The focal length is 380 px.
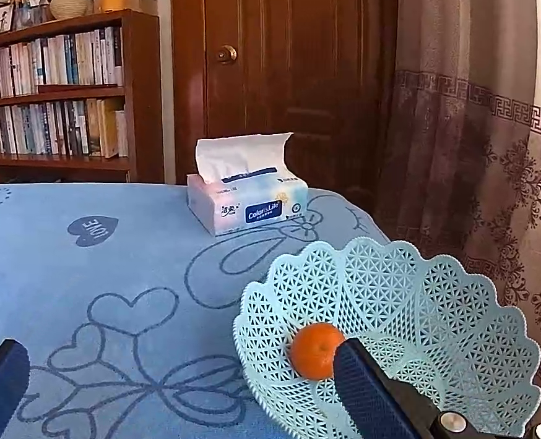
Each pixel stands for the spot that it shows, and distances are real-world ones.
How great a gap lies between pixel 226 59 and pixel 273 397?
1.286 m

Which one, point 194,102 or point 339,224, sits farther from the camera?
point 194,102

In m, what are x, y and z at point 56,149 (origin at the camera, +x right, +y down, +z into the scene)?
(-0.825, -0.287, 1.304)

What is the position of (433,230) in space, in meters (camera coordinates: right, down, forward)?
(0.435, 0.023, 0.942)

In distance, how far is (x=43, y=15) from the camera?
1.080m

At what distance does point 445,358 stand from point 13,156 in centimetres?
163.2

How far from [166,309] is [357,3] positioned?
1256 mm

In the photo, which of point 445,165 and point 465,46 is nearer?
point 465,46

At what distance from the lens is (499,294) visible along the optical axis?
2.068 feet

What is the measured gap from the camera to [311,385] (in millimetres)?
249

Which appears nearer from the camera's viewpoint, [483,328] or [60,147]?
[483,328]

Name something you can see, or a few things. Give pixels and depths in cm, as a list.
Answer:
- basket (429, 319): 29.7 cm

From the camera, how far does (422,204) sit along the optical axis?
956 mm

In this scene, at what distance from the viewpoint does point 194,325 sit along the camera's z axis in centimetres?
29.2

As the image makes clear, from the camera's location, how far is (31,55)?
115.6 cm

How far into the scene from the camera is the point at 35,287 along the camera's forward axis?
0.305 metres

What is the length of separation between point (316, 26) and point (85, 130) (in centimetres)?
92.1

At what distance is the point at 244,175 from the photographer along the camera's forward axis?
0.457m
